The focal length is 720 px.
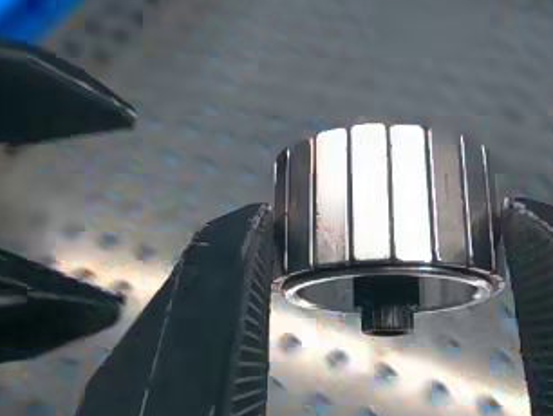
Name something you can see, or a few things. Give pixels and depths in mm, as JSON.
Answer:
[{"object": "shiny ribbed silver roller", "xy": [385, 207], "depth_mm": 97}]

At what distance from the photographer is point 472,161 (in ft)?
0.341

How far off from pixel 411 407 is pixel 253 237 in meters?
0.138

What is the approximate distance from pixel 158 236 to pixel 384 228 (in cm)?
17.5

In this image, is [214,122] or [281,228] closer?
[281,228]

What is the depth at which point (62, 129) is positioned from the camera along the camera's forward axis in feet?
0.629

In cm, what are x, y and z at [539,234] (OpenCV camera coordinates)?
(3.3, 0.3, 8.8)

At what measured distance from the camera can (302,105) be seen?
0.300m

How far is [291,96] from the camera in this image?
0.999 ft

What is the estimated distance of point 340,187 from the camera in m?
0.101

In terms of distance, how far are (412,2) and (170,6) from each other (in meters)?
0.120

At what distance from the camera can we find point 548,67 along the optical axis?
301mm

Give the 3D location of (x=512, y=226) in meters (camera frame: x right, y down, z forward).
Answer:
(0.032, 0.003, 0.097)

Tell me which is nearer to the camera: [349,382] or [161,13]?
[349,382]

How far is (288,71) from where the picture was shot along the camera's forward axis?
316mm

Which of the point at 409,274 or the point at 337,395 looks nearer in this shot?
the point at 409,274

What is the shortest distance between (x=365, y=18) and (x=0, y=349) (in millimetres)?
251

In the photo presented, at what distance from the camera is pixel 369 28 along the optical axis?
0.332 meters
